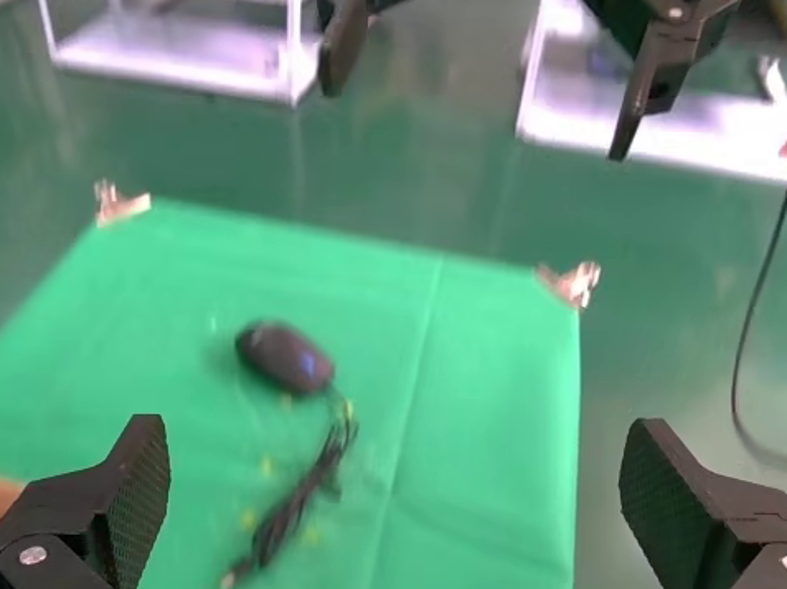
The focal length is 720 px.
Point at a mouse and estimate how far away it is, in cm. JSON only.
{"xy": [279, 353], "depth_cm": 63.5}
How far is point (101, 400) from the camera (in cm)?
64.6
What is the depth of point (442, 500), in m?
0.594
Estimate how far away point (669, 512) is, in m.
0.136
